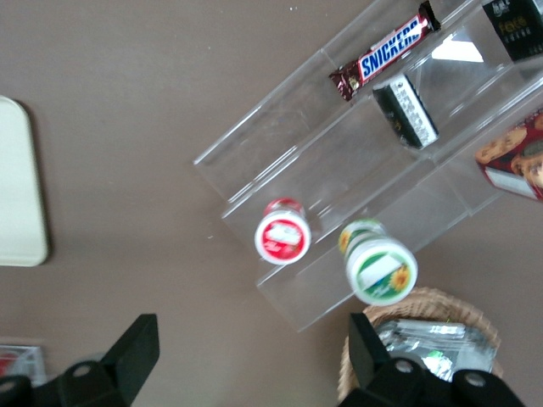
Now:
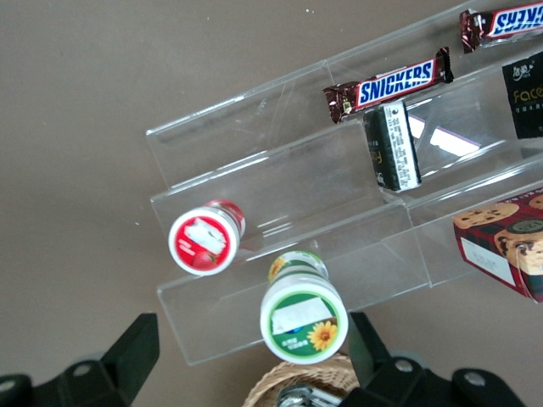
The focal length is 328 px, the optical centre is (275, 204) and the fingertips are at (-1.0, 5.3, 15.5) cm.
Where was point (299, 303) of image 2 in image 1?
[375, 263]
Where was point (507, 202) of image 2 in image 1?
[517, 129]
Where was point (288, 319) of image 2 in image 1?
[371, 276]
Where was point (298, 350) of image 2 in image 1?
[383, 296]
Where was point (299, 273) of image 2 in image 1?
[366, 241]
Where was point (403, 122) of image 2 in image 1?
[409, 90]
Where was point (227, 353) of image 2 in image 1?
[324, 314]
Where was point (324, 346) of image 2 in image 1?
[402, 287]
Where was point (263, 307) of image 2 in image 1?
[349, 274]
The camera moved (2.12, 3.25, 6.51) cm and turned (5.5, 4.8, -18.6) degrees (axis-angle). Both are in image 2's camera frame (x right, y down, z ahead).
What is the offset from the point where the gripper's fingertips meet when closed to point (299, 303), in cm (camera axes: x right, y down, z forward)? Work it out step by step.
Same point in image 1: (375, 263)
Lens distortion: small
Without the rotation = (375, 263) rotated by (-5.5, -4.8, 18.6) degrees = (319, 319)
Parallax in x = 319 - 299 = 20 px
Pixels from centre = 319 - 275 = 44 px
Depth = (focal length · move right - pixels from centre · move ahead) / parallax = (328 · 2.12 - 44 · 6.51) / 20 = (695.36 - 286.44) / 20 = 408.92 / 20 = 20.4 cm
Right of the camera = (x - centre x) · depth / focal length = (299 - 275) · 20.4 / 328 = 1.5 cm
Down from the camera = (y - centre y) · depth / focal length = (303 - 204) · 20.4 / 328 = 6.2 cm
Offset = (right, down, depth) - fingertips = (1.5, 6.2, 20.4) - (-1.0, 5.3, 15.5) = (2.5, 0.9, 4.9) cm
If I closed now, would that point be between the fingertips? no
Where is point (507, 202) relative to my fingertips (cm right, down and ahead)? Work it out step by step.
Same point in image 1: (517, 129)
Lens distortion: small
Without the rotation = (517, 129) rotated by (-5.5, -4.8, 18.6) degrees = (482, 236)
Parallax in y = 236 - 202 = 34 px
Pixels from centre = 236 - 204 = 32 px
Depth = (focal length · move down - pixels from centre · move ahead) / parallax = (328 · 3.25 - 32 · 6.51) / 34 = (1066 - 208.32) / 34 = 857.68 / 34 = 25.2 cm
Right of the camera ≈ 18.1 cm
Down from the camera ≈ -0.1 cm
Offset = (right, down, depth) - fingertips = (18.1, -0.1, 25.2) - (-1.0, 5.3, 15.5) = (19.1, -5.4, 9.7) cm
If I closed now, would that point be between the fingertips? no
